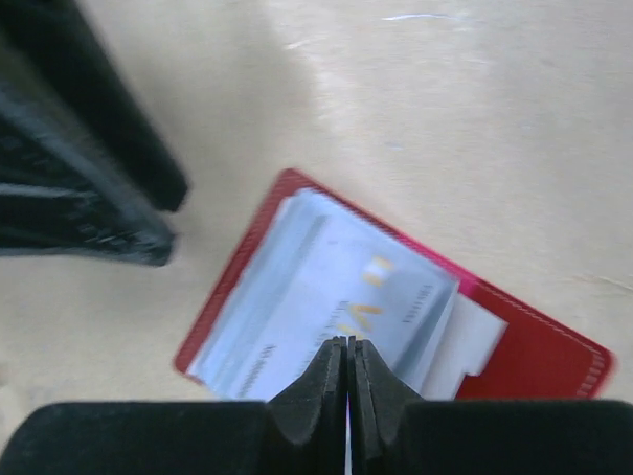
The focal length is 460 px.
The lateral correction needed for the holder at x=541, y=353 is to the right.
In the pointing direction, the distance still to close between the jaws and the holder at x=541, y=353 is 3.3 centimetres.
